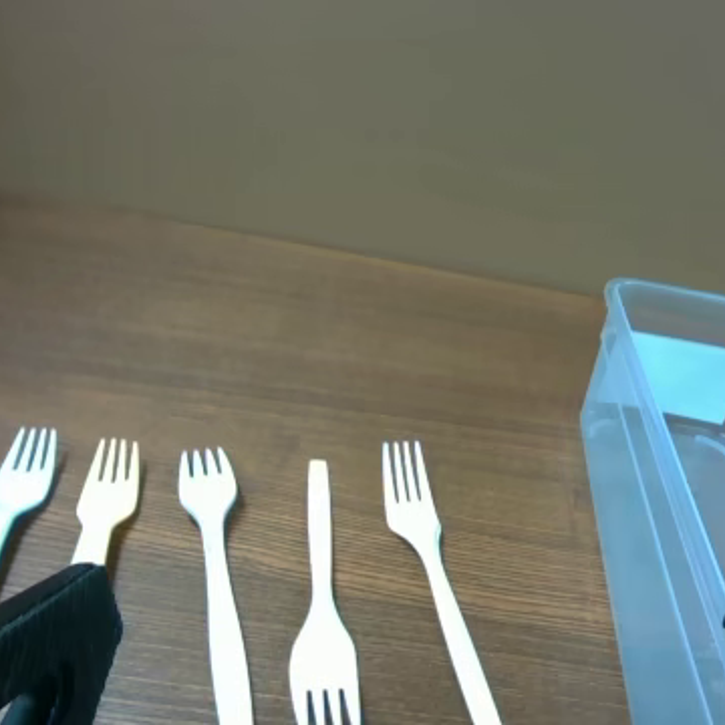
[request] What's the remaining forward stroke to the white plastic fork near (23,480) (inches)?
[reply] About 7.4 in, forward only.
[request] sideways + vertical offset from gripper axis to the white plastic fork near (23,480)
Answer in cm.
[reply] It's 19.9 cm to the left and 11.8 cm down.
